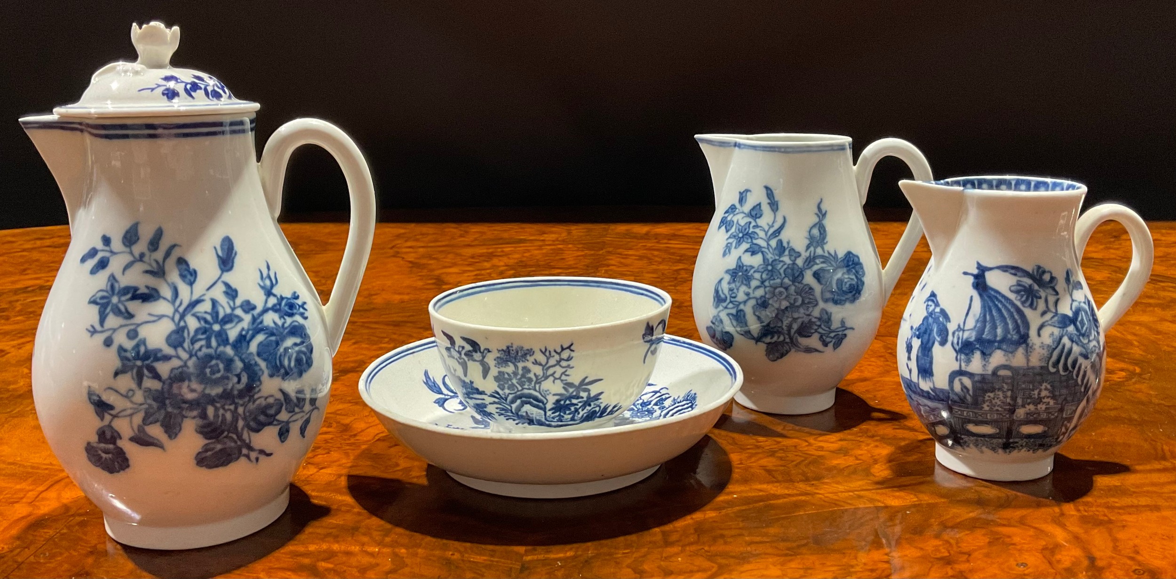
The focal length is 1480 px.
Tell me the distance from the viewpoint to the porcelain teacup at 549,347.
around 58.1 centimetres
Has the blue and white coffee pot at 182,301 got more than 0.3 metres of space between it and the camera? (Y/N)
Y
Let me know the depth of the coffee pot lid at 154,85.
around 53.3 centimetres
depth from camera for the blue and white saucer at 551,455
around 55.5 centimetres
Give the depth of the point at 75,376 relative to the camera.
around 52.6 centimetres
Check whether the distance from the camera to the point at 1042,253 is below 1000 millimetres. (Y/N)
Y
